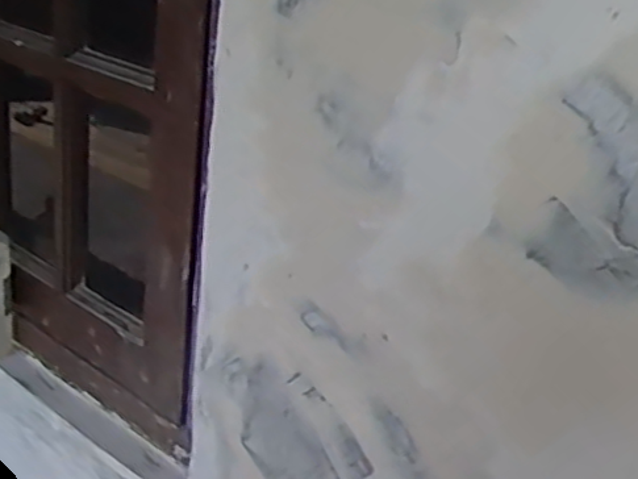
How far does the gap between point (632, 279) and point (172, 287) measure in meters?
0.394

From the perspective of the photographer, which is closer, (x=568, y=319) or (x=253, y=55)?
(x=568, y=319)

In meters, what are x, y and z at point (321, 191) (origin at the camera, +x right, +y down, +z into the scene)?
(0.002, -0.029, 0.475)

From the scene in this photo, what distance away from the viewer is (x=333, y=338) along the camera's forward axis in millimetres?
502

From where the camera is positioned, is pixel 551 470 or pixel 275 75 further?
pixel 275 75

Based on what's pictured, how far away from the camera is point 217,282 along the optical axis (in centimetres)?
55.6

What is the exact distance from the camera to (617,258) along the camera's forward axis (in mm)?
373

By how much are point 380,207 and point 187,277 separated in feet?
0.740

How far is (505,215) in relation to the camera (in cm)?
40.0

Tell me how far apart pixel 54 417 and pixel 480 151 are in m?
0.512

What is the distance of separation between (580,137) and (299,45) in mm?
172

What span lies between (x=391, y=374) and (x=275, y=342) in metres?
0.094

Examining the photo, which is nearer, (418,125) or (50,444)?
(418,125)

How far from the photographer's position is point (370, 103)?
0.444 metres

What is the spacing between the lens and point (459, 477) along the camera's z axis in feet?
1.508

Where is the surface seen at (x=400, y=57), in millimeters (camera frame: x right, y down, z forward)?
(44, -98, 426)

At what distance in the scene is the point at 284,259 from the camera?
1.656 ft

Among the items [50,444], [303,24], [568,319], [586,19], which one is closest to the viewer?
[586,19]

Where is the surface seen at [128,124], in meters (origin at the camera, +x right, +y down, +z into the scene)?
(-0.158, -0.095, 0.657)

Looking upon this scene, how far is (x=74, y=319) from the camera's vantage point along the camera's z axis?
0.751 metres

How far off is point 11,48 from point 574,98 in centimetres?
53.0

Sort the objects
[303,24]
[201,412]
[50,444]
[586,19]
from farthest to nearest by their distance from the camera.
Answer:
[50,444]
[201,412]
[303,24]
[586,19]

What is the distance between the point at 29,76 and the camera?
0.731m
